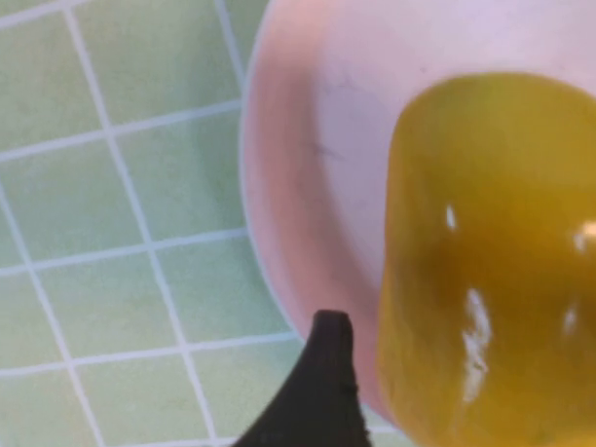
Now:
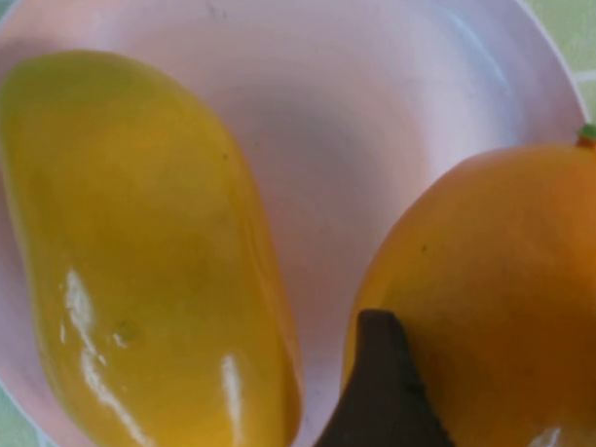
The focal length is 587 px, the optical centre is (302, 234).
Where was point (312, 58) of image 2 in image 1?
out of view
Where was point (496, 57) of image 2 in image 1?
out of view
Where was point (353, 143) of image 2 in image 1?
out of view
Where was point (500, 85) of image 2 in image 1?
out of view
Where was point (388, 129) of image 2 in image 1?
out of view
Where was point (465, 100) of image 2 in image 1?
out of view
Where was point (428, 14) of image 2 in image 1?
out of view
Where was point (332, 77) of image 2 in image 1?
out of view
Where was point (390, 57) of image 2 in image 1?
out of view
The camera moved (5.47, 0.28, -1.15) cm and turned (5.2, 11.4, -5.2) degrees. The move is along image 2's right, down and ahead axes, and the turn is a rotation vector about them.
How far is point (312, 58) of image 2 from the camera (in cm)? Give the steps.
Match in image 1: out of view, so can't triangulate
Depth ≈ 18.0 cm
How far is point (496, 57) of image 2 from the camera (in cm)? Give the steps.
Match in image 1: out of view, so can't triangulate
Depth ≈ 17.2 cm
